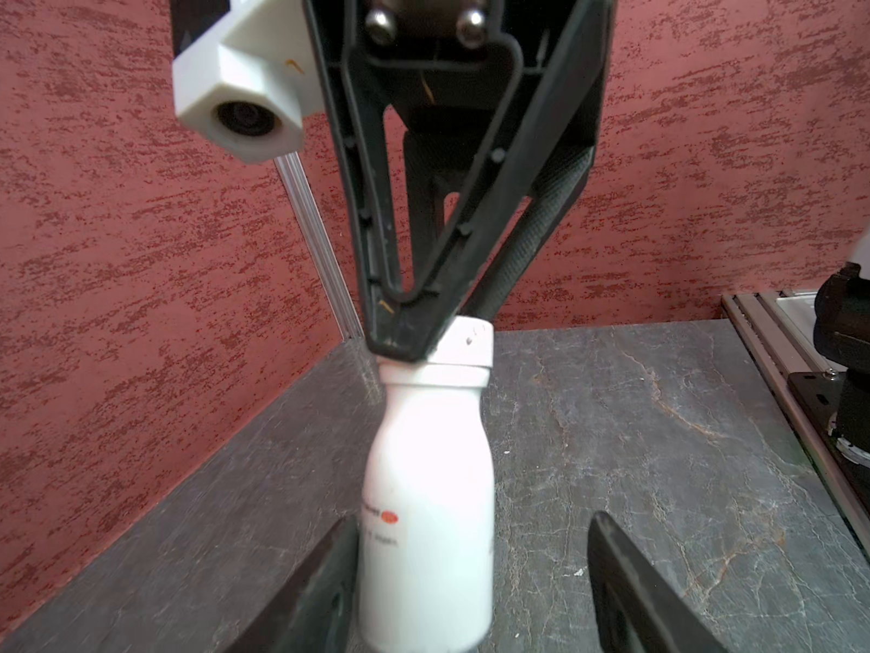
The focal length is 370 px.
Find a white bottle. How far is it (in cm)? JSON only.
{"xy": [428, 495], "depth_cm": 8.3}
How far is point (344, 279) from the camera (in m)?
0.805
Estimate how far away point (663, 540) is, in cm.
29.0
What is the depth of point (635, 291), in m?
0.628
